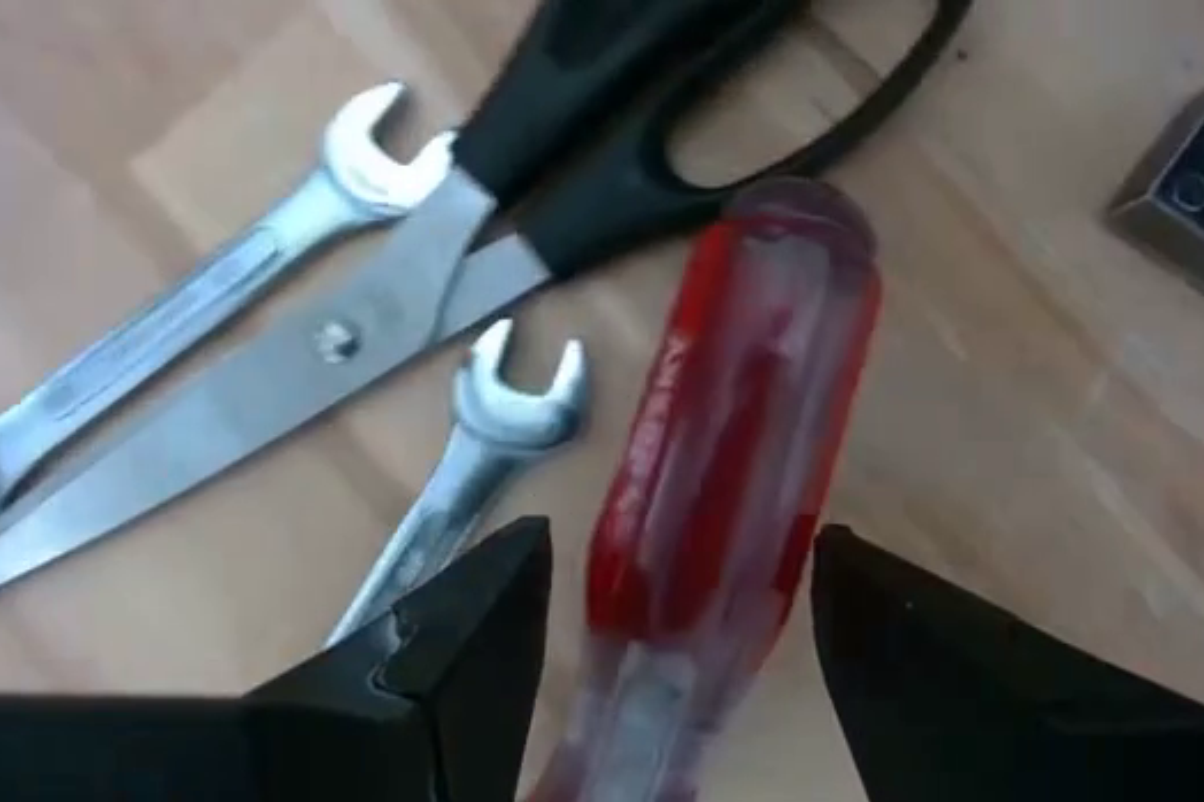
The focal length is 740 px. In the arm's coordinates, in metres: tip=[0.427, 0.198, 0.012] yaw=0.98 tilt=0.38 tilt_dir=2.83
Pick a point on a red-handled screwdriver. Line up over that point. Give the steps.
Red-handled screwdriver: at (724, 437)
Going straight down, the gripper lands at: (684, 543)
Error right in the picture ≈ 0.005 m
Error up in the picture ≈ 0.016 m
Picture right, in the arm's axes = (cos(yaw), sin(yaw)) = (cos(0.98), sin(0.98)) = (0.557, 0.830)
Picture up, in the arm's axes = (-sin(yaw), cos(yaw)) = (-0.830, 0.557)
Move = error right × picture right + error up × picture up = 0.005 × (0.557, 0.830) + 0.016 × (-0.830, 0.557) = (-0.010, 0.013) m
Goal = tip + move = (0.427, 0.198) + (-0.010, 0.013) = (0.417, 0.211) m
Distance to move = √((-0.010)² + 0.013²) = 0.016 m
Lined up before the move (within 0.02 m)? 0.016 < 0.02, so yes
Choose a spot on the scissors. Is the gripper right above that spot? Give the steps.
Scissors: at (561, 187)
Going straight down, the gripper lands at: (684, 543)
Error right in the picture ≈ -0.021 m
Error up in the picture ≈ 0.056 m
Picture right, in the arm's axes = (cos(yaw), sin(yaw)) = (cos(0.98), sin(0.98)) = (0.557, 0.830)
Picture up, in the arm's axes = (-sin(yaw), cos(yaw)) = (-0.830, 0.557)
Move = error right × picture right + error up × picture up = -0.021 × (0.557, 0.830) + 0.056 × (-0.830, 0.557) = (-0.058, 0.014) m
Goal = tip + move = (0.427, 0.198) + (-0.058, 0.014) = (0.369, 0.212) m
Distance to move = √((-0.058)² + 0.014²) = 0.060 m
Lined up (within 0.02 m)? 0.060 ≥ 0.02, so no
